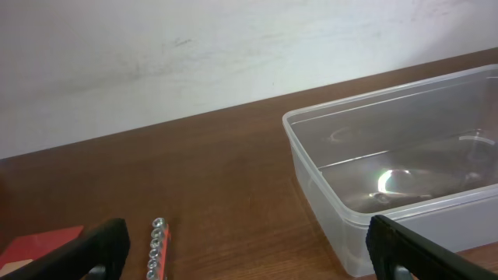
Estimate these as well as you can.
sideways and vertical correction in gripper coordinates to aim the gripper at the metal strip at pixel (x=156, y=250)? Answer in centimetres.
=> left: 10.2 centimetres; down: 16.0 centimetres
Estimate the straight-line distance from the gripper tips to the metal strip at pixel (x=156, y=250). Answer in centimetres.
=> 22.7 centimetres
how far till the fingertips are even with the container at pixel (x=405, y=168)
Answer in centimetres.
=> 22.4 centimetres
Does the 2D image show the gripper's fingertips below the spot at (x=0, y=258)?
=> no
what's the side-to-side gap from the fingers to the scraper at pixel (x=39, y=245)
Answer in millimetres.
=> left: 279 millimetres
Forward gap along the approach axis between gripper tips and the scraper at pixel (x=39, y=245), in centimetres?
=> 16.5 centimetres
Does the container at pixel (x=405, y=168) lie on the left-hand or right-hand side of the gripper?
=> right
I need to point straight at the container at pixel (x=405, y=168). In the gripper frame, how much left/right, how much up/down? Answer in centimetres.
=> right: 21.4 centimetres; down: 11.5 centimetres
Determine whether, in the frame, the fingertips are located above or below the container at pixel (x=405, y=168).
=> below
